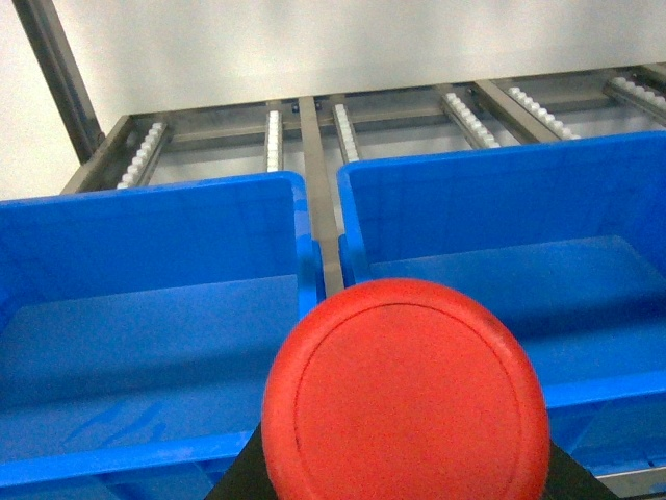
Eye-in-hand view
- Camera-to-spot at (x=218, y=427) range?
a) 43.2 centimetres
b) 22.0 centimetres
c) 11.2 centimetres
d) 5.7 centimetres
- a
- how far away is the spot at (x=191, y=278) from the camera in this shot
a) 39.3 centimetres
b) 56.4 centimetres
c) 116.4 centimetres
d) 81.1 centimetres
- b
- Does the spot at (x=643, y=247) sit beyond the 30 centimetres mark from the camera?
a) No
b) Yes
- b
- What is the depth value of the spot at (x=216, y=327)?
a) 34.0 centimetres
b) 124.0 centimetres
c) 80.6 centimetres
d) 52.4 centimetres
- d
- How far is it from the spot at (x=216, y=327) over to the spot at (x=394, y=244)?
a) 40.3 centimetres
b) 25.4 centimetres
c) 10.1 centimetres
d) 16.0 centimetres
- b
- How far back from the lens is the spot at (x=394, y=244)?
a) 25.9 centimetres
b) 122.9 centimetres
c) 56.4 centimetres
- c
